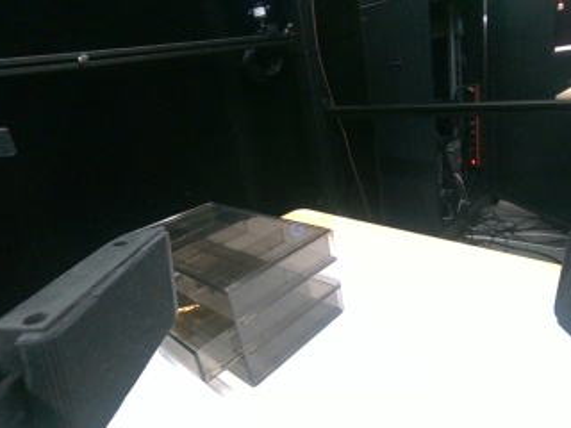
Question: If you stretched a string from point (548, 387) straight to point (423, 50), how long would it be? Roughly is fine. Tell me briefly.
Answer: distance from point (548, 387) to point (423, 50) is roughly 1.5 meters

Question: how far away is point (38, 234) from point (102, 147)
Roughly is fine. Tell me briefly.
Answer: Straight-line distance, point (102, 147) to point (38, 234): 0.3 meters.

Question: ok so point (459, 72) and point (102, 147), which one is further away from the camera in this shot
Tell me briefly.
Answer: Of the two, point (459, 72) and point (102, 147), the farther is point (459, 72).

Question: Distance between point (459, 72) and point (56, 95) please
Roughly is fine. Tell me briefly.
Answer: Between point (459, 72) and point (56, 95), the distance is 1.9 meters.

